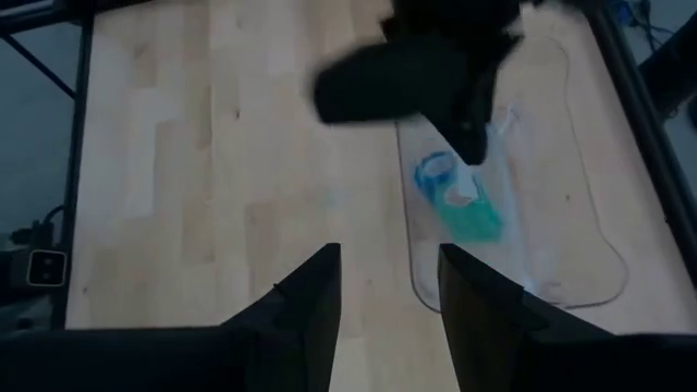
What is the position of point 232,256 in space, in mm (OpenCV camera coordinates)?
(-145, 72, 435)

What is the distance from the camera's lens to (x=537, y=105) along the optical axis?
43.1 centimetres

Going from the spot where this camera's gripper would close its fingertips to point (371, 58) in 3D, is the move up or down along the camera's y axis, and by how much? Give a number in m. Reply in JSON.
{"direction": "up", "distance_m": 0.075}

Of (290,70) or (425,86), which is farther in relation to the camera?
(290,70)

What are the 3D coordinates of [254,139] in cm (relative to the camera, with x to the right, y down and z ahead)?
(-12.9, -7.8, 47.5)

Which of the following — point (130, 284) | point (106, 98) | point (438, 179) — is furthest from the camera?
point (106, 98)

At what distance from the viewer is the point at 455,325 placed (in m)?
0.087

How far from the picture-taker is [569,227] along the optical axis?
1.270 feet

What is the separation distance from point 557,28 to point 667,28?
127.0cm

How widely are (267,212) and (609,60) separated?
0.460 meters

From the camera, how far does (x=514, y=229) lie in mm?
395

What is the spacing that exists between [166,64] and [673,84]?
3.920ft

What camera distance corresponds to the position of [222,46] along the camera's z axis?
52.7 centimetres

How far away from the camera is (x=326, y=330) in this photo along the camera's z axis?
0.078 meters

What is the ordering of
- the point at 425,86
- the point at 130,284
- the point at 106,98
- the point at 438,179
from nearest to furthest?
the point at 425,86 < the point at 438,179 < the point at 130,284 < the point at 106,98

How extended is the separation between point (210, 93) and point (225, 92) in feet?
0.077

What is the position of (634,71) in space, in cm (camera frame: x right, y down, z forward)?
(33.3, -14.9, 41.0)

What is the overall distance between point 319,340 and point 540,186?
40.3cm

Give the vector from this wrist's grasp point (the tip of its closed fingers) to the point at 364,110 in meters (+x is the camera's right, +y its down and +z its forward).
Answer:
(-0.005, -0.056, 0.042)

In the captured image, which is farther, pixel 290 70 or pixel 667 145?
pixel 290 70

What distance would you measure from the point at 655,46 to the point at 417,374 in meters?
1.544

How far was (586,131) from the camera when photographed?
0.413 meters

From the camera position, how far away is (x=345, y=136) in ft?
1.498

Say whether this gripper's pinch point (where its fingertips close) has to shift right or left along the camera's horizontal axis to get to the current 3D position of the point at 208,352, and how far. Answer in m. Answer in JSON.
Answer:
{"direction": "left", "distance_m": 0.025}

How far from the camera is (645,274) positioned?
1.193 ft

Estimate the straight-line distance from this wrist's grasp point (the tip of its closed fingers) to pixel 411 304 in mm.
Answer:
302
